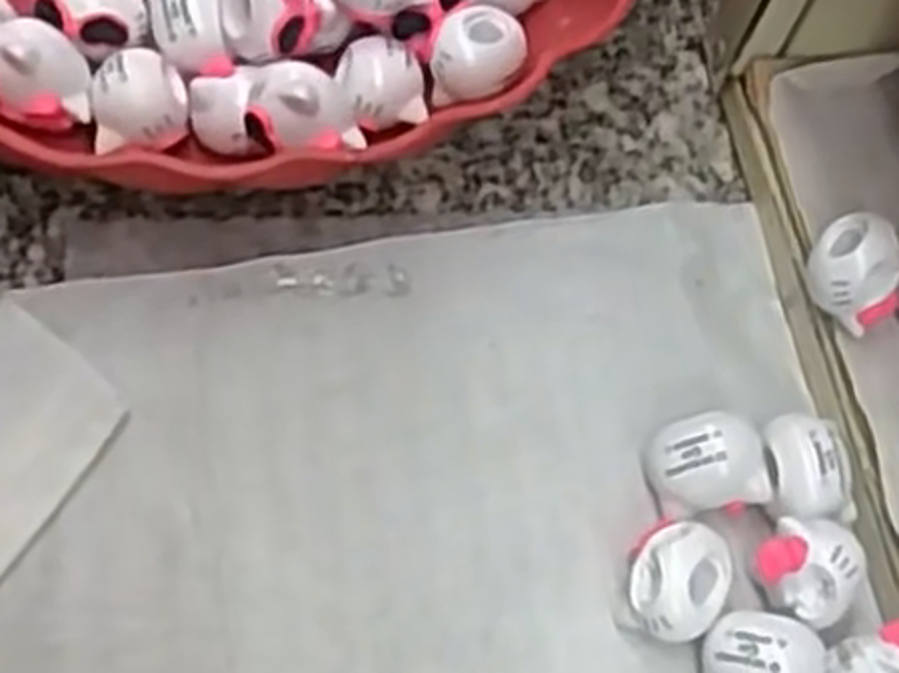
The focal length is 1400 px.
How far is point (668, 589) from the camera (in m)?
0.290
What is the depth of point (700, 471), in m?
0.302
